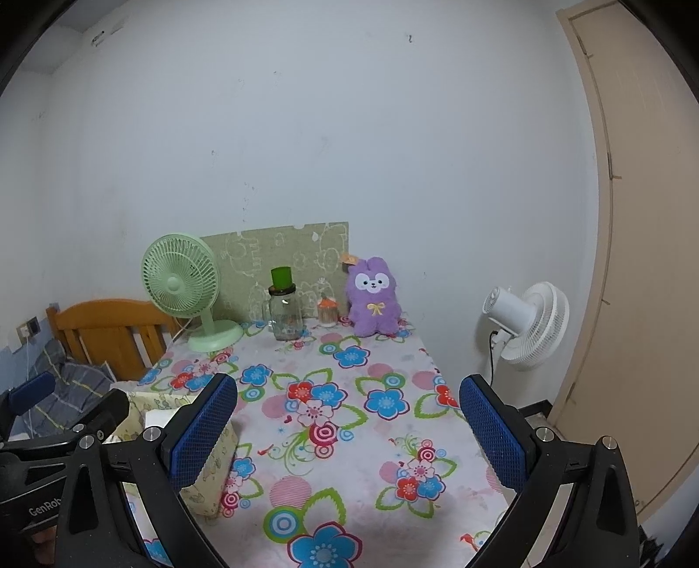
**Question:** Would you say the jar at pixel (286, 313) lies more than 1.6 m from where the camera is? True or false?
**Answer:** false

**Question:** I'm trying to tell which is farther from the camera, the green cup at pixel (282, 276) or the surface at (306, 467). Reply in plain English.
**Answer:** the green cup at pixel (282, 276)

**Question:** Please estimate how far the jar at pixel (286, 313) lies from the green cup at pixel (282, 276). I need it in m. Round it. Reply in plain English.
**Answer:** It comes to 0.09 m.

